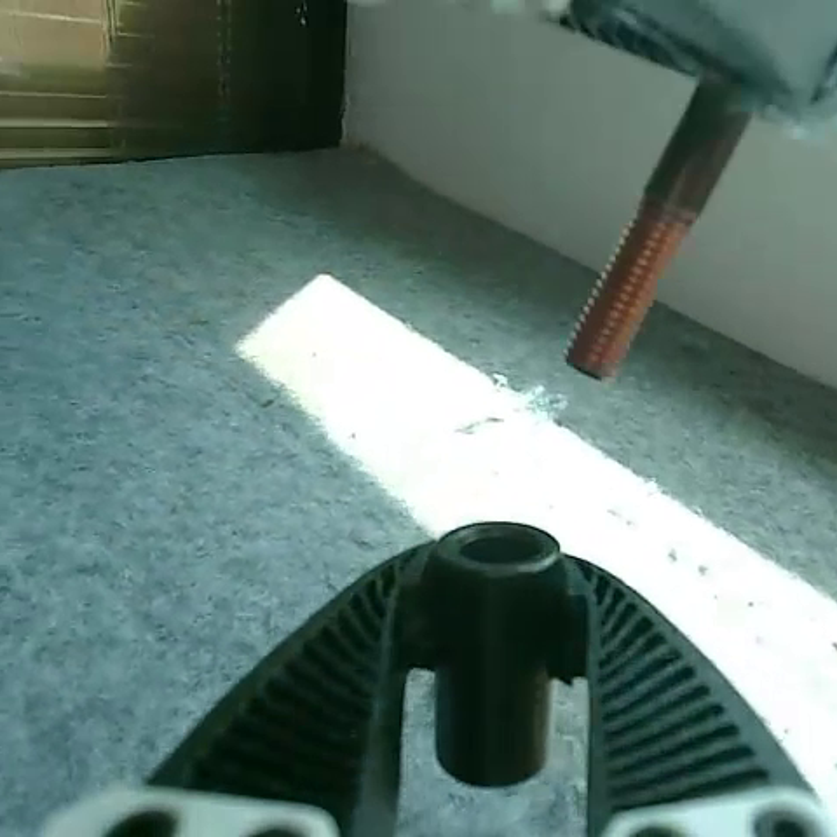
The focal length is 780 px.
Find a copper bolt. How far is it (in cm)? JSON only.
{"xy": [705, 138], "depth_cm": 11.9}
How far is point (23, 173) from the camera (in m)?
0.564
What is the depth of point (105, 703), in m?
0.234
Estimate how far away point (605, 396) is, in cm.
43.7
